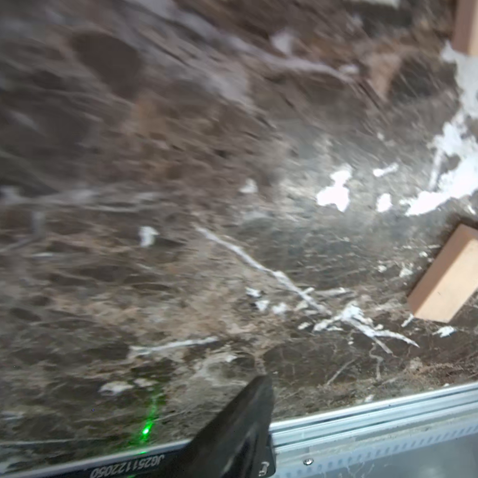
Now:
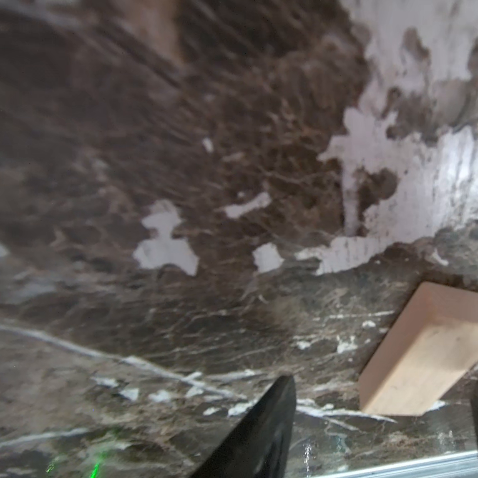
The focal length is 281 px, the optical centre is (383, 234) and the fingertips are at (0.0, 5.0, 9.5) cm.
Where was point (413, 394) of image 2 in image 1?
[446, 302]
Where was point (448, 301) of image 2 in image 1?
[475, 234]
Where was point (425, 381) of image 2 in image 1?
[456, 290]
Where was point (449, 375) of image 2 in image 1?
[471, 286]
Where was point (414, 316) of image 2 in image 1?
[456, 244]
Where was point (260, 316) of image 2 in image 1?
[365, 244]
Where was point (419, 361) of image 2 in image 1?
[457, 271]
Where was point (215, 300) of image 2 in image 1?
[346, 230]
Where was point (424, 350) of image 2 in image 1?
[462, 262]
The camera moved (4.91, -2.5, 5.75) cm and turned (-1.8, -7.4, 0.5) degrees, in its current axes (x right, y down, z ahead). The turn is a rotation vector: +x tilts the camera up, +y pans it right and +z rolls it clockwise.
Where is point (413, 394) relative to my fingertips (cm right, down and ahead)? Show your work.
Same point in image 1: (446, 302)
Lens distortion: small
With the camera's turn undone = (446, 302) rotated by (1.8, 7.4, -0.5) degrees = (485, 294)
Parallax in y = 294 − 394 = -100 px
Pixels from centre = 294 − 234 = 60 px
Depth = (focal length × move down − pixels from centre × move ahead) / parallax = (281 × (-2.5) − 60 × 5.75) / (-100) = (-702.5 − 345) / (-100) = -1047.5 / (-100) = 10.5 cm
Right of the camera ≈ 1.1 cm
Down from the camera ≈ 5.6 cm
From the fingertips = (right, down, depth) − fingertips = (1.1, 5.6, 10.5) − (0.0, 5.0, 9.5) = (1.1, 0.6, 1.0) cm
Between the fingers? maybe
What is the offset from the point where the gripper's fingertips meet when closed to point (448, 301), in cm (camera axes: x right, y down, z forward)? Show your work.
Same point in image 1: (475, 234)
Lens distortion: small
With the camera's turn undone = (475, 234) rotated by (1.8, 7.4, -0.5) degrees = (517, 224)
Parallax in y = 224 − 301 = -77 px
Pixels from centre = 224 − 234 = -10 px
Depth = (focal length × move down − pixels from centre × move ahead) / parallax = (281 × (-2.5) − (-10) × 5.75) / (-77) = (-702.5 − (-57.5)) / (-77) = -645 / (-77) = 8.4 cm
Right of the camera = (x − centre x) × depth / focal length = (448 − 383) × 8.4 / 281 = 1.9 cm
Down from the camera = (y − centre y) × depth / focal length = (301 − 234) × 8.4 / 281 = 2.0 cm
From the fingertips = (right, down, depth) − fingertips = (1.9, 2.0, 8.4) − (0.0, 5.0, 9.5) = (1.9, -3.0, -1.1) cm
Between the fingers? no
